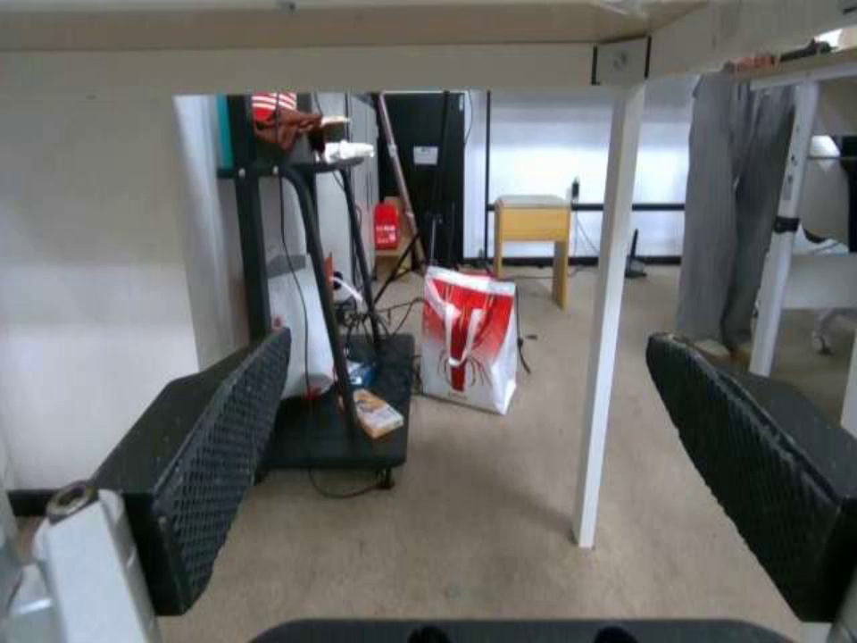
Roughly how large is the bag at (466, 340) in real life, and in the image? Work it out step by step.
Real span: about 29.1 cm
Opposite edges: (422, 338), (516, 343)
Apparent span = sqrt((516 - 422)^2 + (343 - 338)^2) = 94 px
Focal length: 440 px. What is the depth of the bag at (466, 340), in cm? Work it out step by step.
Distance = focal length * real span / apparent span = 440 * 29.1 / 94 = 136.2 cm
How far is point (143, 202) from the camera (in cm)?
81.7
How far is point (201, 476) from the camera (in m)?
0.076
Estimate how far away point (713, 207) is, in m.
1.556
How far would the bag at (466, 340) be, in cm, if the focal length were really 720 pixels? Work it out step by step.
Distance = focal length * real span / apparent span = 720 * 29.1 / 94 = 222.9 cm
